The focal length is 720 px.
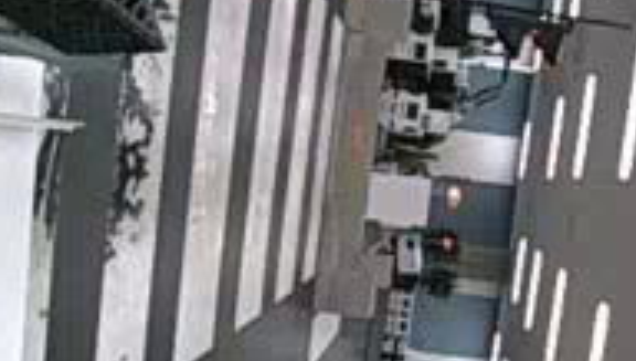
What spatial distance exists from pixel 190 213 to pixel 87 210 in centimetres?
90.6

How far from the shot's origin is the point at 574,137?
8.85 metres

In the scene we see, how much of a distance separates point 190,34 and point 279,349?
122.01 inches

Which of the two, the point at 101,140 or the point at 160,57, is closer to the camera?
the point at 101,140

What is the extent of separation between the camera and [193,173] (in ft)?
10.74

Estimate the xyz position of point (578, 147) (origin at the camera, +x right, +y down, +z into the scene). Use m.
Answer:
(3.220, -0.417, 8.596)

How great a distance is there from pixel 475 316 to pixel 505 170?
9.475 feet

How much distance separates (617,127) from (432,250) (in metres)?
6.98

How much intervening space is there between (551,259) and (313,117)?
16.949ft

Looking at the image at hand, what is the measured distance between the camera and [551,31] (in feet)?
20.50

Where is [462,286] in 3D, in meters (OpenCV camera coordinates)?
(2.751, 2.014, 13.319)

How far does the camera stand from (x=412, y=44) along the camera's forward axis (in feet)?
30.21

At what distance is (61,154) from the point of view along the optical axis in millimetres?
2205

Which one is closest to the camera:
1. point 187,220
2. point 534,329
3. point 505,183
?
point 187,220

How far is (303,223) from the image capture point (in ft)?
18.83

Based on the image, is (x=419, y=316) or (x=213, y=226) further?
(x=419, y=316)

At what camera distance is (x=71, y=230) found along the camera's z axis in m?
2.30

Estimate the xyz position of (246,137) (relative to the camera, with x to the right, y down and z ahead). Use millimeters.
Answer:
(-364, -224, 3984)

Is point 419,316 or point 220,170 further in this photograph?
point 419,316

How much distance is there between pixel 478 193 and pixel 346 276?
6785 mm

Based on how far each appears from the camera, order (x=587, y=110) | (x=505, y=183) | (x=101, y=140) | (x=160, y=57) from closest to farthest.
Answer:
(x=101, y=140)
(x=160, y=57)
(x=587, y=110)
(x=505, y=183)

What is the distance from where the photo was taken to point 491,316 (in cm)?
1339.5

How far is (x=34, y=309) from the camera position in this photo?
2143 mm
